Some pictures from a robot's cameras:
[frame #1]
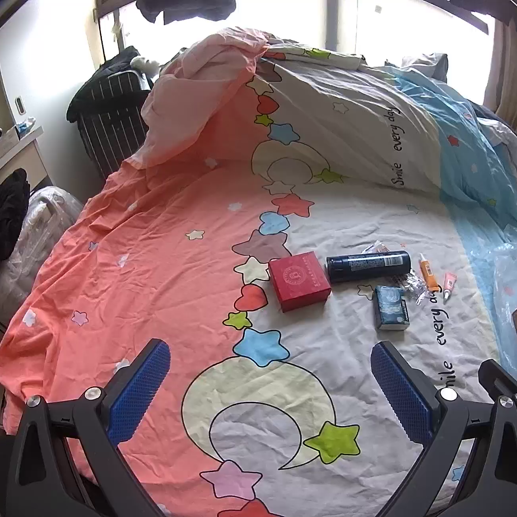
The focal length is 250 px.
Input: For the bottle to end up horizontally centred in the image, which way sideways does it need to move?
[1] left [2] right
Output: [1]
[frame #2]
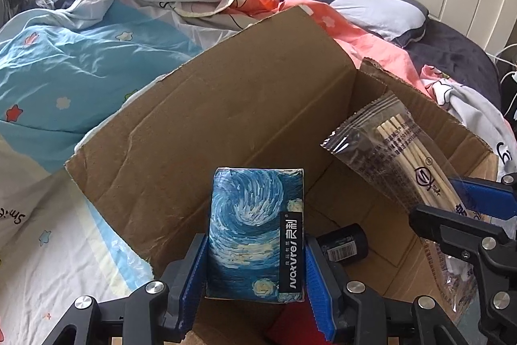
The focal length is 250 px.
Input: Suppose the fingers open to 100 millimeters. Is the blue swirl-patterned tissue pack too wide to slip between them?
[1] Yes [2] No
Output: [2]
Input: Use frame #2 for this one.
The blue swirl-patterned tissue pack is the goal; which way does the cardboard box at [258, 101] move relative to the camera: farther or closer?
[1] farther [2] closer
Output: [2]
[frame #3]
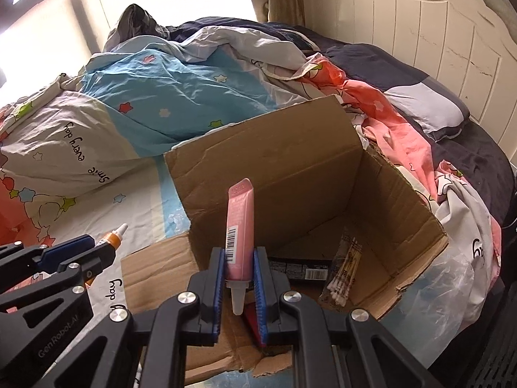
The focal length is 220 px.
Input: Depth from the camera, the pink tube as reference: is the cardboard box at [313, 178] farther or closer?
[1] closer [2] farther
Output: [2]
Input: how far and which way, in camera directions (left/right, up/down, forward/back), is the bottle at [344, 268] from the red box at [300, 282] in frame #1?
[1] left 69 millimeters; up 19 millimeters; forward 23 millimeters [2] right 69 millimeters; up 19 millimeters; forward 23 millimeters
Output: [2]
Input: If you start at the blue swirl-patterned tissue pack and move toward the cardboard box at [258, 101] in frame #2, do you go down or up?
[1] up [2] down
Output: [1]
